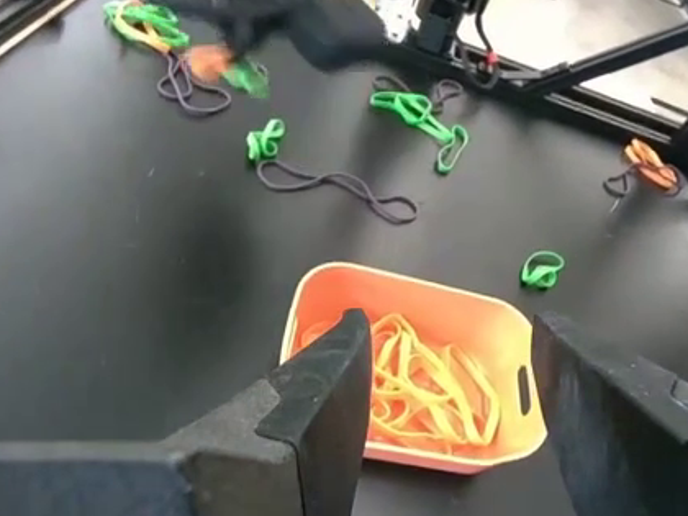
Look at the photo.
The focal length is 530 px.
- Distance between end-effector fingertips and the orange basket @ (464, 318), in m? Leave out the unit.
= 0.242
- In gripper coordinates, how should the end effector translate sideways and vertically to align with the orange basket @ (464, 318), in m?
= right: 0.027 / down: 0.111
